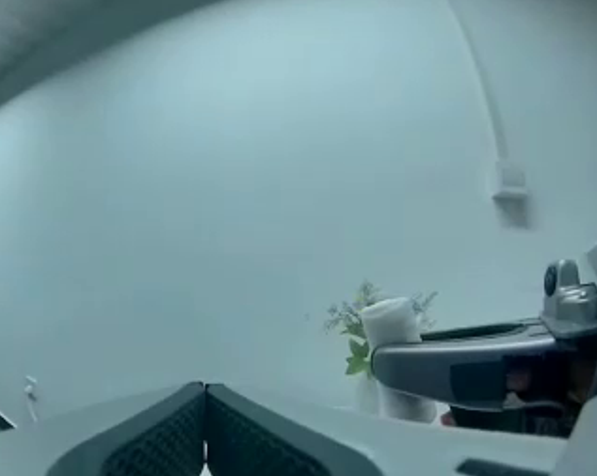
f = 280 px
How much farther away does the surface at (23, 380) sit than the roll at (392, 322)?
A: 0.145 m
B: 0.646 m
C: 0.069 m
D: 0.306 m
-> B
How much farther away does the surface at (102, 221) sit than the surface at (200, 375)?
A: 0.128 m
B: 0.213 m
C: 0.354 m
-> A
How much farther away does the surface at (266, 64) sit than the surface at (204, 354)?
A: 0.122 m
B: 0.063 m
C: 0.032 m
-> A
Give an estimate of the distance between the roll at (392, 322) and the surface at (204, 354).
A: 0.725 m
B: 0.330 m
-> A
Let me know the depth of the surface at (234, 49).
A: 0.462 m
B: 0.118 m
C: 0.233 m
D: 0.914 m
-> D
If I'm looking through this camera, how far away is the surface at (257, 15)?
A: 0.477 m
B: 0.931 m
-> B
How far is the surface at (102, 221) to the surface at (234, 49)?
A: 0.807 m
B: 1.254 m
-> A
